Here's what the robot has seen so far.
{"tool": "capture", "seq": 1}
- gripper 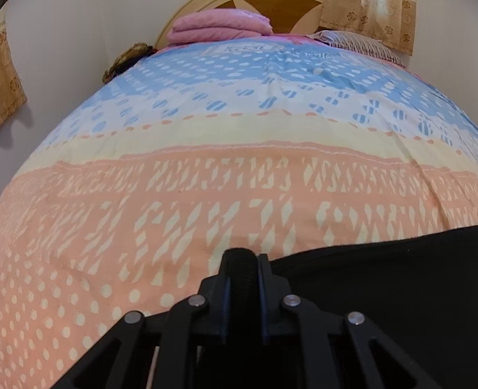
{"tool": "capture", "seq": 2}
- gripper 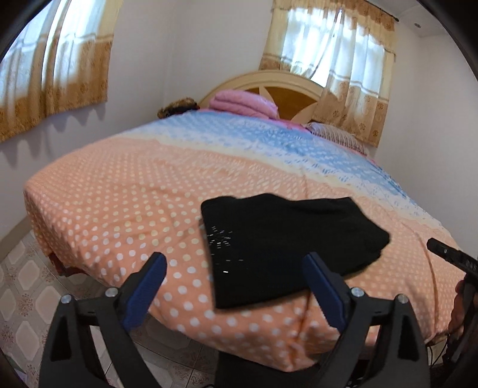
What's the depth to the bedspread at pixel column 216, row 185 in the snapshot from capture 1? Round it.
~19 cm.
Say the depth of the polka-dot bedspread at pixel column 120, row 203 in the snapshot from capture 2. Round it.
~28 cm.
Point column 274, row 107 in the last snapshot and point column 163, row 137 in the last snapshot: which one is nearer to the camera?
Point column 163, row 137 in the last snapshot.
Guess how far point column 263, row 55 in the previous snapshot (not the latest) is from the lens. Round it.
~56 cm.
